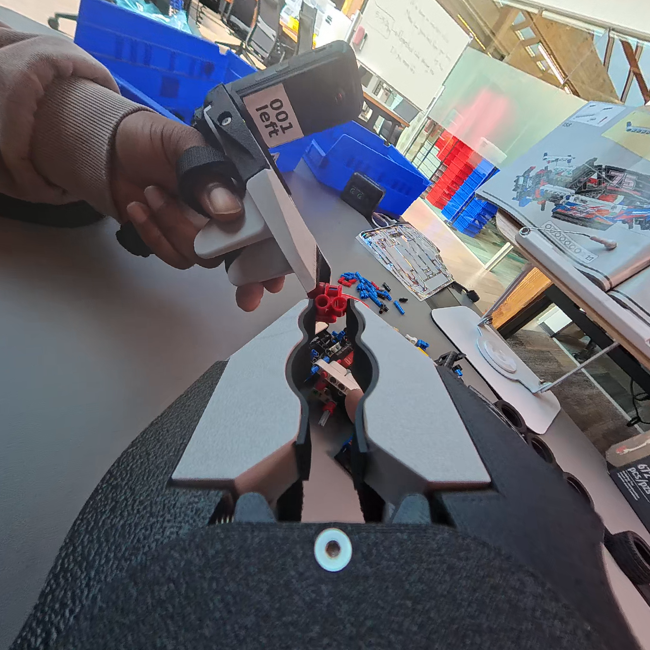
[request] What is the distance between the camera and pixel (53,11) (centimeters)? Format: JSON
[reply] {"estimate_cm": 242.3}
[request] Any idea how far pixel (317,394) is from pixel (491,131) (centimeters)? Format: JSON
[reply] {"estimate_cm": 531.7}
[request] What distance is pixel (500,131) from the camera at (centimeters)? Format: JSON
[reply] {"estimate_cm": 414.6}
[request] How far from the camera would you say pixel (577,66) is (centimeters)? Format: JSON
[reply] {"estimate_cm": 379.6}
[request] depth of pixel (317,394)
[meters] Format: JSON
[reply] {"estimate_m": 0.246}
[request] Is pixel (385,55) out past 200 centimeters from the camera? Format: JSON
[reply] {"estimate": true}
